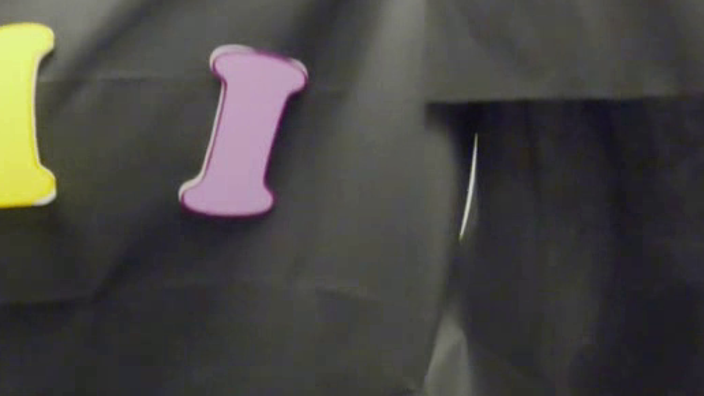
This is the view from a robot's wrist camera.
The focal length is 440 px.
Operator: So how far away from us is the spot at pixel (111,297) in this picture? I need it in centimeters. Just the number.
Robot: 57.9
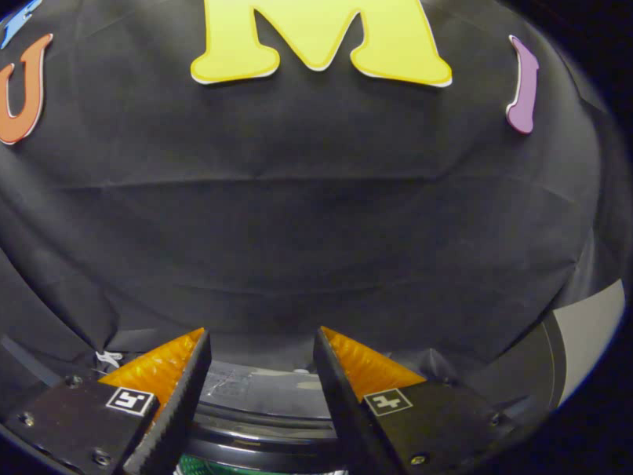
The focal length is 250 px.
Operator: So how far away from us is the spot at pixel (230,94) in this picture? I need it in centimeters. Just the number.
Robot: 27.5
